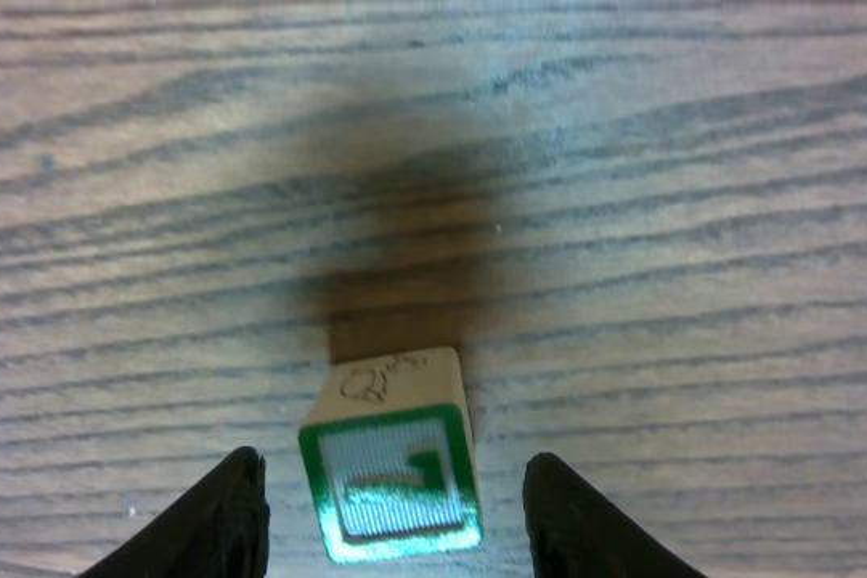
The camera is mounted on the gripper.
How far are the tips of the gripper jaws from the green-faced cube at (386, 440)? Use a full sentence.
The Euclidean distance from the gripper fingertips to the green-faced cube at (386, 440) is 1.0 cm.
